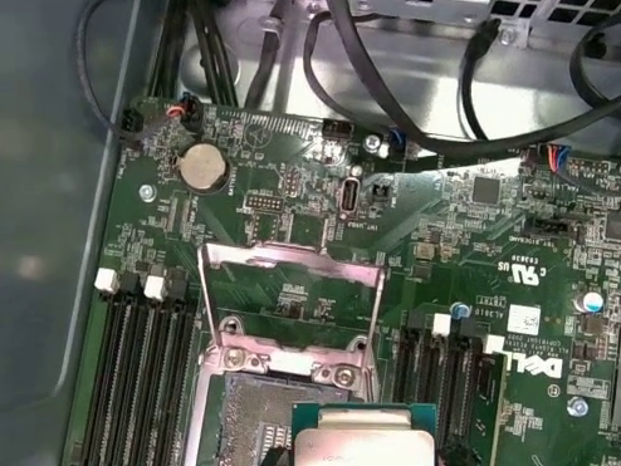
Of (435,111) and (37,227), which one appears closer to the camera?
(37,227)

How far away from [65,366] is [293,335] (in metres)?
0.096

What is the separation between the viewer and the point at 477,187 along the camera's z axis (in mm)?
214

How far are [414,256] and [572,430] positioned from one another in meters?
0.098

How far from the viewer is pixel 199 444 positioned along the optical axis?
0.678 ft

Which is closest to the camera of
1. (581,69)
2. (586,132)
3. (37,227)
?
(37,227)

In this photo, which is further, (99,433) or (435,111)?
(435,111)

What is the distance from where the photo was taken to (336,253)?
0.215 metres

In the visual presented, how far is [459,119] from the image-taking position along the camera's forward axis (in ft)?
0.766

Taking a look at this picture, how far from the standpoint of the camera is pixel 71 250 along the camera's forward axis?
206mm

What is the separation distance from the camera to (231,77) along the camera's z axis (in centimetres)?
24.4

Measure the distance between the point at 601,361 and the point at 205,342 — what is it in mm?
168

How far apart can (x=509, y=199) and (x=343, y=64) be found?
10.1 centimetres

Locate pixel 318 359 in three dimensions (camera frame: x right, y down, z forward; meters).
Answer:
(0.003, 0.052, 0.200)

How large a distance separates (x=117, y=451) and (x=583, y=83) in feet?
0.817

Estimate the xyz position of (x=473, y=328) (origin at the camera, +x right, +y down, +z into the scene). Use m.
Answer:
(0.064, 0.037, 0.190)

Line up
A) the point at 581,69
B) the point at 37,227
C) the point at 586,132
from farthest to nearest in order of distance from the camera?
1. the point at 586,132
2. the point at 581,69
3. the point at 37,227

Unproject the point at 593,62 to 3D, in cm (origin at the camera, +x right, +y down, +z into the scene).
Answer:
(13.5, -8.2, 23.4)

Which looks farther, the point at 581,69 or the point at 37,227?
the point at 581,69

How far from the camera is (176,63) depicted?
9.88 inches

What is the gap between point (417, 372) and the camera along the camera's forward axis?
20.3cm

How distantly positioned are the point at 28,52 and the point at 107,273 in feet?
0.273

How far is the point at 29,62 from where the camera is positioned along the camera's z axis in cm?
16.9
